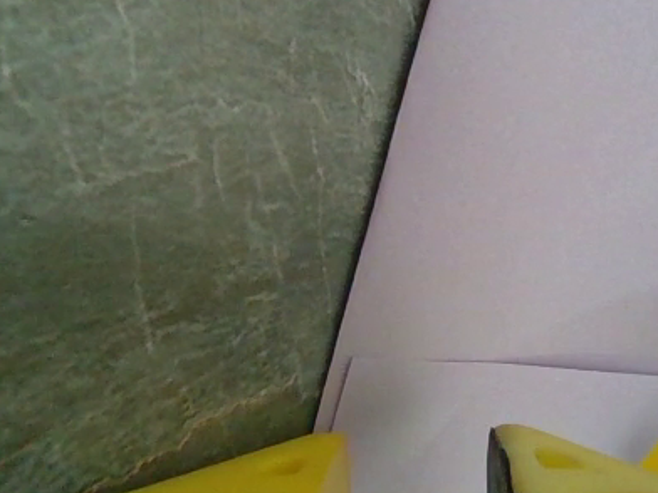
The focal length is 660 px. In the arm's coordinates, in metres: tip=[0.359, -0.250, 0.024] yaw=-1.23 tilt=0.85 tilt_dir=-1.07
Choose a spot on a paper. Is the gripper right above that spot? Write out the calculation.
Paper: pixel (417, 418)
Where the gripper would land: (361, 434)
Offset right in the picture ~ 0.011 m
Offset up in the picture ~ -0.003 m
Picture right, in the arm's axes = (cos(yaw), sin(yaw)) = (cos(-1.23), sin(-1.23)) = (0.334, -0.942)
Picture up, in the arm's axes = (-sin(yaw), cos(yaw)) = (0.942, 0.334)
Move = offset right * picture right + offset up * picture up = 0.011 * (0.334, -0.942) + (-0.003) * (0.942, 0.334) = (0.001, -0.011) m
New position = tip + move = (0.359, -0.250) + (0.001, -0.011) = (0.360, -0.261) m
Length of the move = sqrt(0.001**2 + (-0.011)**2) = 0.011 m
Lined up (within 0.02 m)? 0.011 < 0.02, so yes
